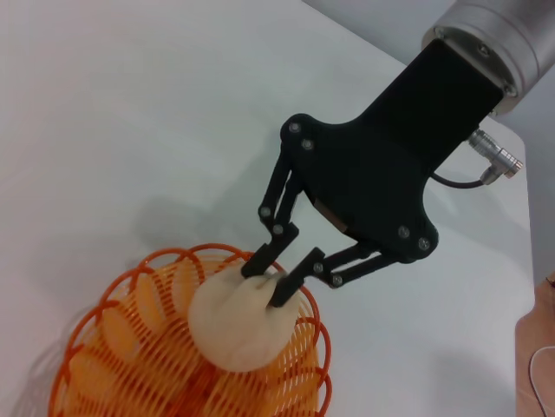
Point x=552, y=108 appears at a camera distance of 77.3 centimeters.
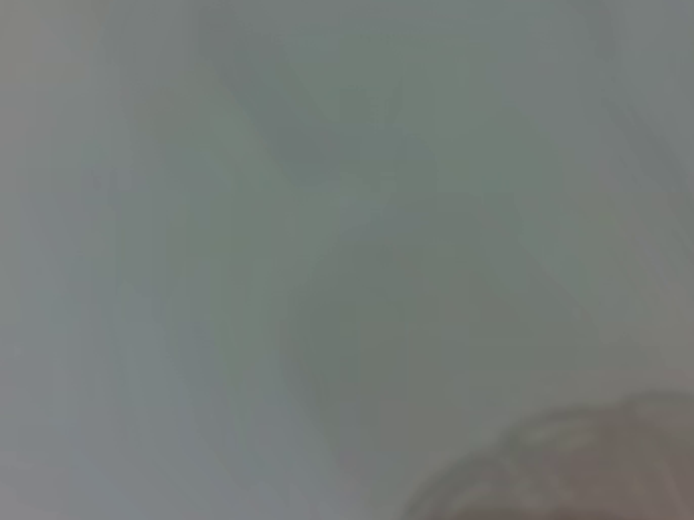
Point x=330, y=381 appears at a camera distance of 24.6 centimeters.
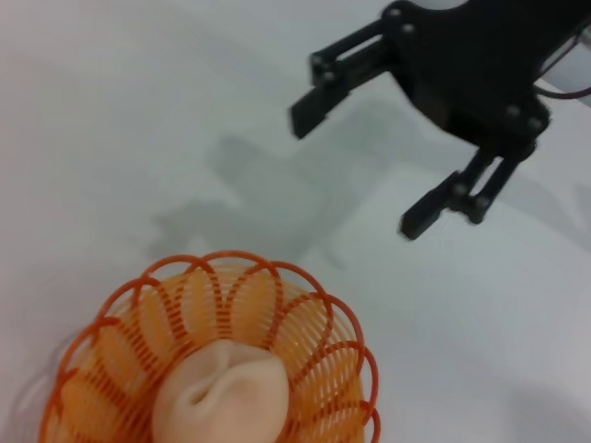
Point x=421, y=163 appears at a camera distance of 57.5 centimeters.
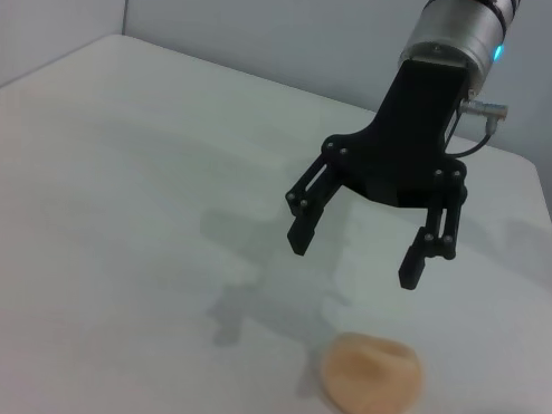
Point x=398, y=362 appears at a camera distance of 40.9 centimeters.
